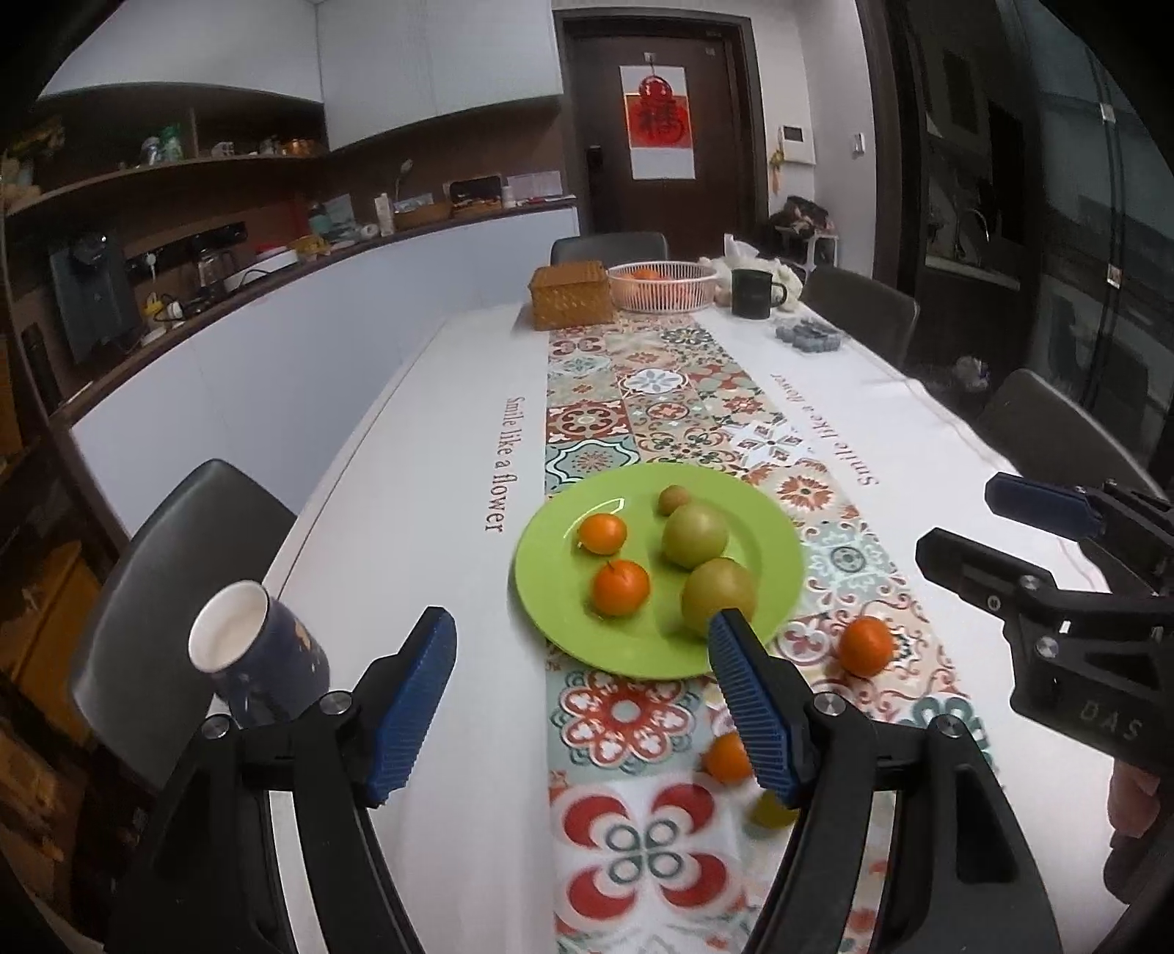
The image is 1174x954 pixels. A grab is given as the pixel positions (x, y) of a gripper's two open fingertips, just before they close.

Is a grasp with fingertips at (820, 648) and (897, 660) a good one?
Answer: Yes

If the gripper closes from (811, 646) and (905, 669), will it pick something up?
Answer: Yes

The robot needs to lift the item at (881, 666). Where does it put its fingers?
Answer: [[825, 635], [894, 682]]

